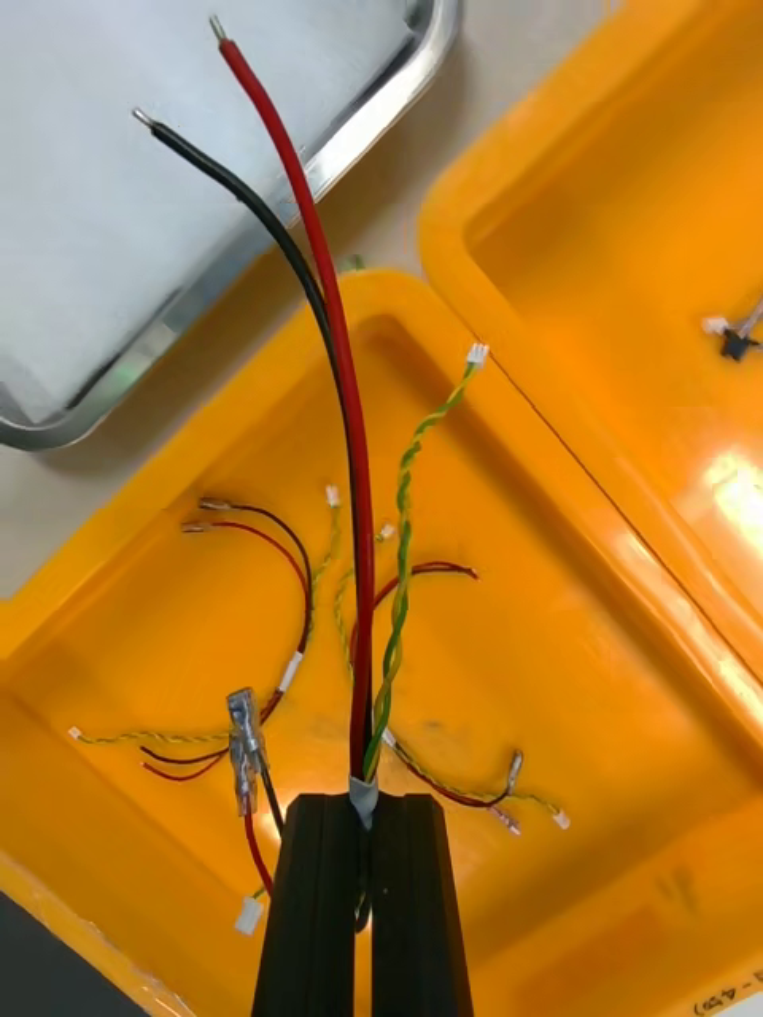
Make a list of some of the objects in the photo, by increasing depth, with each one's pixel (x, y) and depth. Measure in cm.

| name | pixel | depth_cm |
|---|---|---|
| silver metal tray | [434, 24] | 21.5 |
| yellow plastic tray | [590, 235] | 25.8 |
| yellow plastic tray | [574, 649] | 30.4 |

